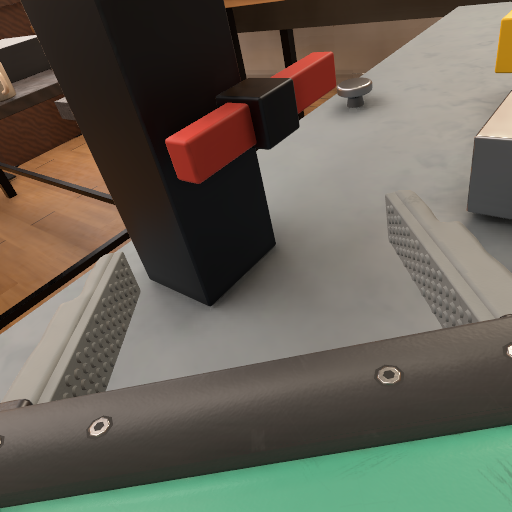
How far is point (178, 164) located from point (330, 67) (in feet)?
0.407

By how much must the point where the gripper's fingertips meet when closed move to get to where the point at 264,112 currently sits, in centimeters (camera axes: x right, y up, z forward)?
(0.4, 6.7, 4.7)

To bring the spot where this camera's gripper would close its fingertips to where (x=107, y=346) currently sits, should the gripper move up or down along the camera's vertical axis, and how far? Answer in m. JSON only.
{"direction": "down", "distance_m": 0.033}

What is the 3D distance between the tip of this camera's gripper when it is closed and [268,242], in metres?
0.167

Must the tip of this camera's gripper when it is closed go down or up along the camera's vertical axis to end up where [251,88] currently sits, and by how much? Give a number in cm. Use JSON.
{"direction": "up", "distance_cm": 8.3}

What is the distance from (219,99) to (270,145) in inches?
1.43

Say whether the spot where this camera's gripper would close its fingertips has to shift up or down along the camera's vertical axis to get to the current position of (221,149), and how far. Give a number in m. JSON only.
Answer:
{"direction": "up", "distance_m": 0.047}

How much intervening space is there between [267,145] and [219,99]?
3.5cm

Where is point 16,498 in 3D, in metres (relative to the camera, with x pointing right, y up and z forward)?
(-0.037, -0.038, 0.066)

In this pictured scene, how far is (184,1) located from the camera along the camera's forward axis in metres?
0.219

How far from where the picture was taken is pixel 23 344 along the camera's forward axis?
30.8 cm

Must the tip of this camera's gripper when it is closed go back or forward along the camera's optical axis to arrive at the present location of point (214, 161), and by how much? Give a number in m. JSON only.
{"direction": "forward", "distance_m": 0.040}

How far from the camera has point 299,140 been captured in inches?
19.54

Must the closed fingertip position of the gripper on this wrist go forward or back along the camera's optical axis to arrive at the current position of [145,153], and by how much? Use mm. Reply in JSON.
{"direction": "forward", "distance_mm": 68}

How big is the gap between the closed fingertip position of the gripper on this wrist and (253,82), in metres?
0.111

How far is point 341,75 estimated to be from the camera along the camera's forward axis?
2.889m

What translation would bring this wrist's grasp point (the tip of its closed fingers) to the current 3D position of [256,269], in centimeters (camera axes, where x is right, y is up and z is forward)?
(0.0, -1.4, 15.7)

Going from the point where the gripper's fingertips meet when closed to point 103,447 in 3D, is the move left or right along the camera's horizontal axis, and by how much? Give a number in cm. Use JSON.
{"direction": "left", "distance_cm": 2.5}

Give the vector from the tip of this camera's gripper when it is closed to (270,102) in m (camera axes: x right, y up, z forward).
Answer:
(0.007, 0.073, 0.048)

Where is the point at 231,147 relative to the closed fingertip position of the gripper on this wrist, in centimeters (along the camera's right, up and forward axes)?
(-1.2, 5.0, 4.6)
